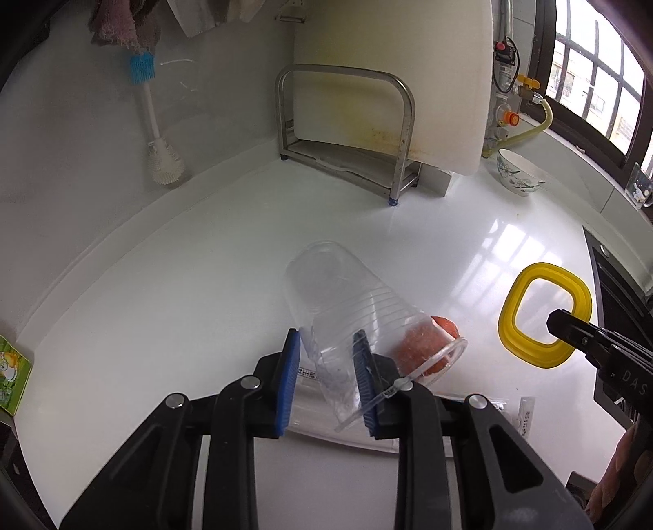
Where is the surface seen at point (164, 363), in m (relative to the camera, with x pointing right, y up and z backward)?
(-0.143, -0.080, -0.177)

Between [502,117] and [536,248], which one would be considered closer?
[536,248]

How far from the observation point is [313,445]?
0.146m

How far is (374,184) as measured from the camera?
0.318 m

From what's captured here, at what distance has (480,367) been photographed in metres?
0.180

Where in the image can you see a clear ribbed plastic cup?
(351,302)

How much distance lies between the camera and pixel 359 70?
0.210 m

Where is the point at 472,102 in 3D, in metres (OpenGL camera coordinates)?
(0.150, 0.175, -0.179)

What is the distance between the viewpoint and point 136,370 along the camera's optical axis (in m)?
0.168

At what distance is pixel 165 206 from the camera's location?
28.0 cm

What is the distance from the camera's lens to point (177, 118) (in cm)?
22.5

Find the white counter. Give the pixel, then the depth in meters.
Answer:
(163,285), 0.228 meters

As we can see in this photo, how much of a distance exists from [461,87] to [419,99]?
5.0 centimetres

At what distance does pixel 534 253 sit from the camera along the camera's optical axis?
27.2 centimetres

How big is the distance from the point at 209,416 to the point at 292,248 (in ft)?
0.691

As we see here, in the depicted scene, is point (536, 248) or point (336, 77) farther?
point (536, 248)

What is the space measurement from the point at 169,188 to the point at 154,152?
5.9 centimetres

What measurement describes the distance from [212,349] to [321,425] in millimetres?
109

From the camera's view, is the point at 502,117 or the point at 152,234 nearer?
the point at 152,234
